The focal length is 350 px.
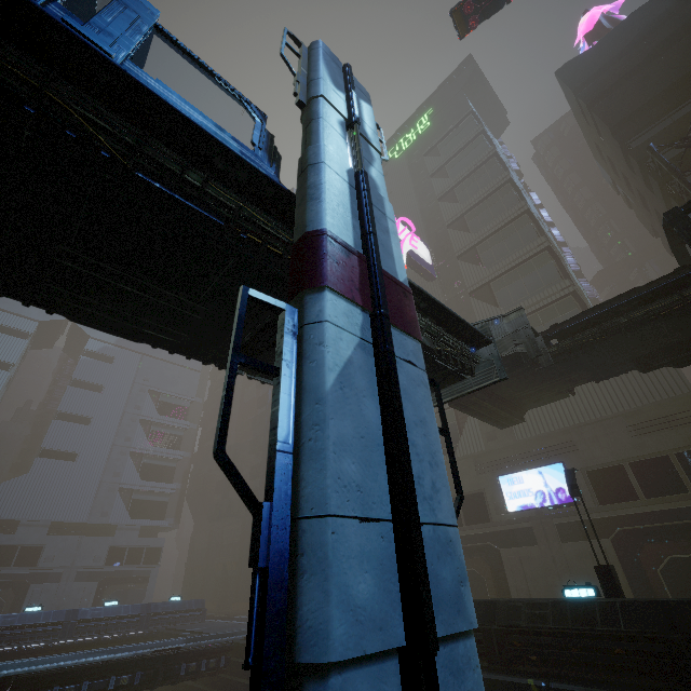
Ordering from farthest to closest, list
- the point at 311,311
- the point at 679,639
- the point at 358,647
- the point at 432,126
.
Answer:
the point at 432,126 → the point at 679,639 → the point at 311,311 → the point at 358,647

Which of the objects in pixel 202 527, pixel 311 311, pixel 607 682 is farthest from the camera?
pixel 202 527

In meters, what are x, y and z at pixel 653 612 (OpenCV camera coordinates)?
(9.92, 8.60, 11.12)

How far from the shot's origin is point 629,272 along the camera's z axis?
63438 mm

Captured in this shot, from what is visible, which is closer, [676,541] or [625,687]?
[625,687]

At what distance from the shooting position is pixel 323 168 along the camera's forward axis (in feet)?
18.7

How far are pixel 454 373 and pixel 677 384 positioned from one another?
23213 millimetres

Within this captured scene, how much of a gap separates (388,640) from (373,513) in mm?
890

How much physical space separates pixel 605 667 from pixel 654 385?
20.0m

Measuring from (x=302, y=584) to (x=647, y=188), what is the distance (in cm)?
3962

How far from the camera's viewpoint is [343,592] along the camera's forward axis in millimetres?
2586

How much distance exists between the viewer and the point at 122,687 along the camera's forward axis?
2006 cm

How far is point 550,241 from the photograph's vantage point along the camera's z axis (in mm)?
36844

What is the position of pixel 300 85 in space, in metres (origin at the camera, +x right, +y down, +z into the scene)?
(-0.98, -5.67, 7.55)

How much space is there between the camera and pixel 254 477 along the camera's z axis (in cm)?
5300

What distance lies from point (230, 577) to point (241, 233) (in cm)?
6266

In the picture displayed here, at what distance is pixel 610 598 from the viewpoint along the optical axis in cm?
1273

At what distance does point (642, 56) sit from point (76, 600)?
290ft

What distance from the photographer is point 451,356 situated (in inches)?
395

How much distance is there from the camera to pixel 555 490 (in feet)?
85.8

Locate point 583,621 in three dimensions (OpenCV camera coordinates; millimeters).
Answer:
(8339, 9662, 12102)

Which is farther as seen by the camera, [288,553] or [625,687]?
[625,687]
